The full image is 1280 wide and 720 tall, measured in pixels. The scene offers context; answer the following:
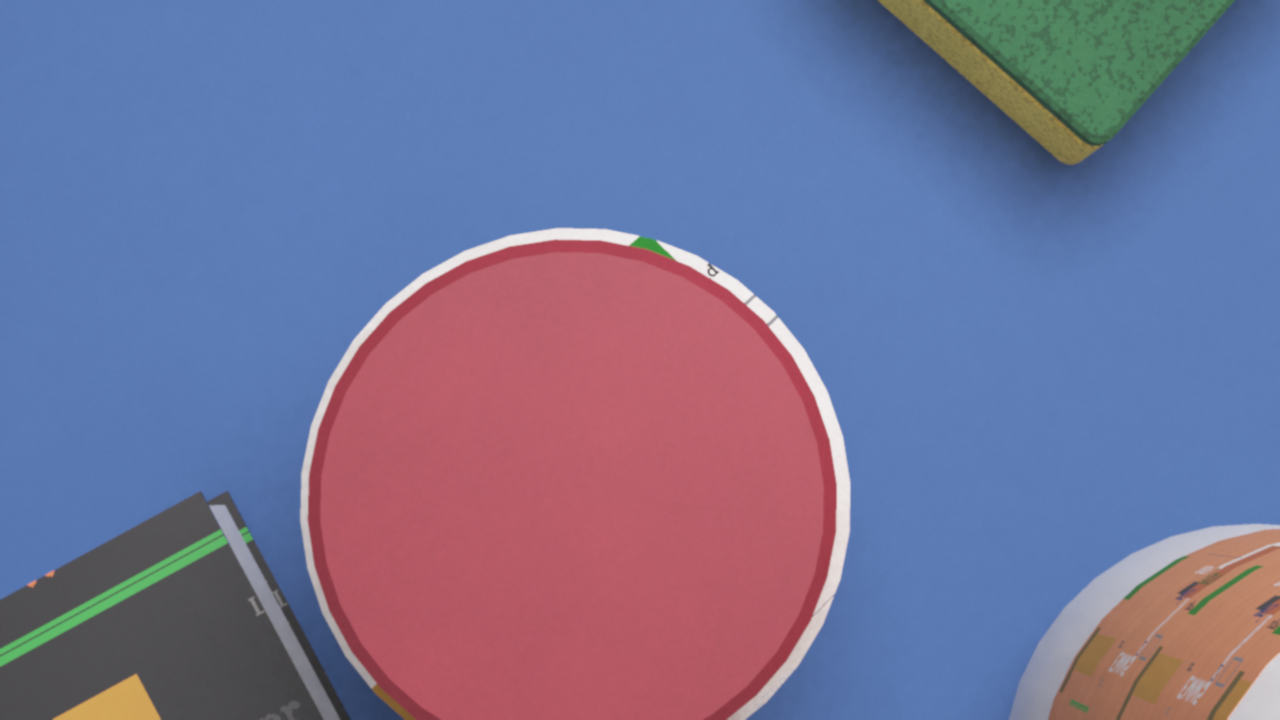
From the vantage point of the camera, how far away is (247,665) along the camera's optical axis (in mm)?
450

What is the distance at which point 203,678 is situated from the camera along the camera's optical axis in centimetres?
45.0

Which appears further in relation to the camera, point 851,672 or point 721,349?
point 851,672

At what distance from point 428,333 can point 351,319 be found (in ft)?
0.34

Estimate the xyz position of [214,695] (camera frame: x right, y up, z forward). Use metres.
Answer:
(-0.070, -0.055, 0.450)

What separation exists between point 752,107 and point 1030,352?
66 millimetres

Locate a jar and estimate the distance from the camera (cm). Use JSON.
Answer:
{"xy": [575, 489], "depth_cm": 38.0}

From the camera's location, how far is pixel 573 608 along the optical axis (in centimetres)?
37.9

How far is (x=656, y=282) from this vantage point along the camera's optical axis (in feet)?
1.25

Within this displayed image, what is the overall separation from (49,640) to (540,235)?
0.12 m

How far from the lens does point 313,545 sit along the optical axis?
381 millimetres

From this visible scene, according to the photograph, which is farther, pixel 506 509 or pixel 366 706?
pixel 366 706

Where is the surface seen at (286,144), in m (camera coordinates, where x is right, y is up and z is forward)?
(-0.063, 0.038, 0.485)

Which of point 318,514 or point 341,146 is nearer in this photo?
point 318,514

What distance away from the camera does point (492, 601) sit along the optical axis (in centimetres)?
37.9

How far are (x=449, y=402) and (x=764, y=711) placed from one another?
0.12 metres

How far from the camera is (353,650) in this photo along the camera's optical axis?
0.38 m

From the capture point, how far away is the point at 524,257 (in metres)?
0.38
